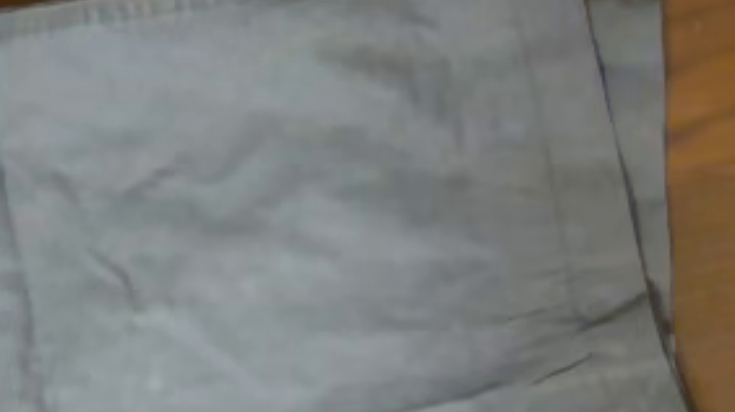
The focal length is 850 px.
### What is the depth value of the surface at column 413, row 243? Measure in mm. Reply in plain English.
373 millimetres.

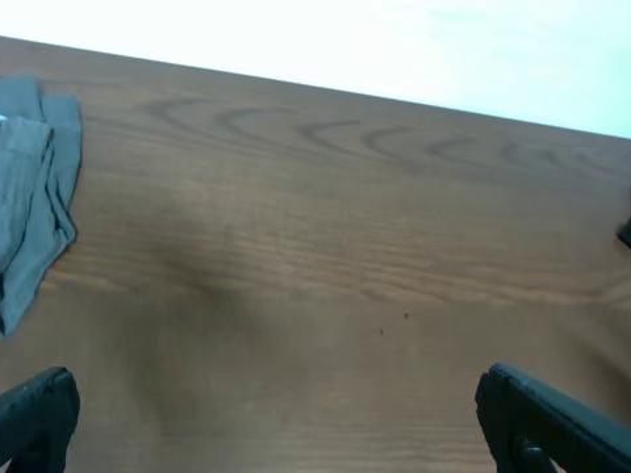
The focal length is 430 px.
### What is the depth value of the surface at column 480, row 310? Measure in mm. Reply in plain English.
515 millimetres.

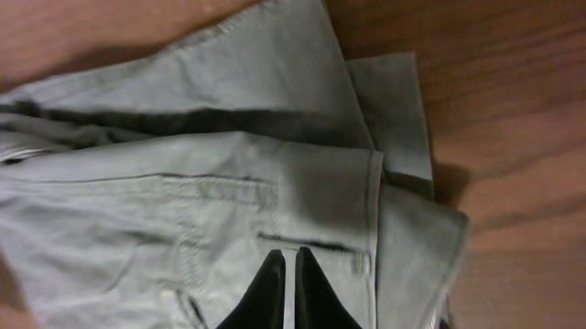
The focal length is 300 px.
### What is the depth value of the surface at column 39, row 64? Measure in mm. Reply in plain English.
174 millimetres.

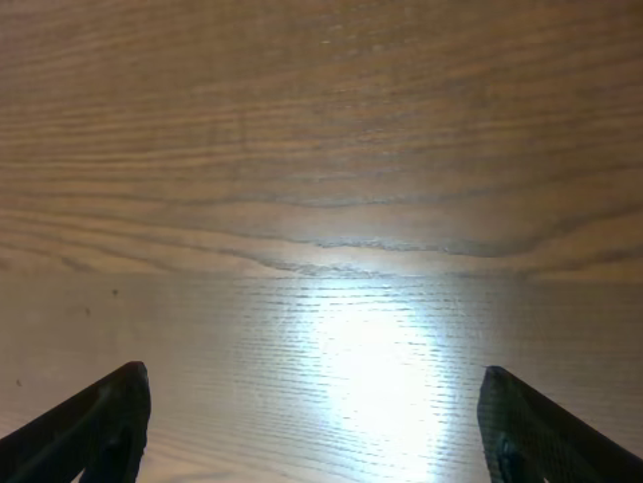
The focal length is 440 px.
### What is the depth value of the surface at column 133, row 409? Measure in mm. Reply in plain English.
88 millimetres.

